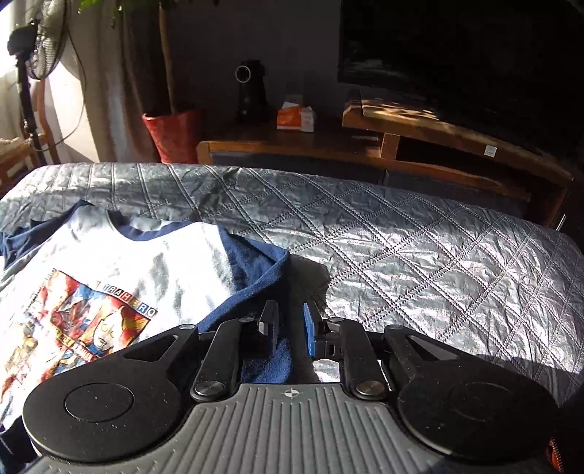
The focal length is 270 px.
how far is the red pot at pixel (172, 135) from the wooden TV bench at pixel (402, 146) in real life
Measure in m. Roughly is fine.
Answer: Around 0.76 metres.
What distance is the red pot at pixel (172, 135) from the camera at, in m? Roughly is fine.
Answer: 0.84 metres or so.
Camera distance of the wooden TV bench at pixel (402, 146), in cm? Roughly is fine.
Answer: Roughly 74 centimetres from the viewpoint.
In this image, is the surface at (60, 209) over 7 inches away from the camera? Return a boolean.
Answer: true
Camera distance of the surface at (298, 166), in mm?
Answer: I'd estimate 807 millimetres.
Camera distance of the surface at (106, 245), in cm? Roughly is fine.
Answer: About 26 centimetres from the camera.
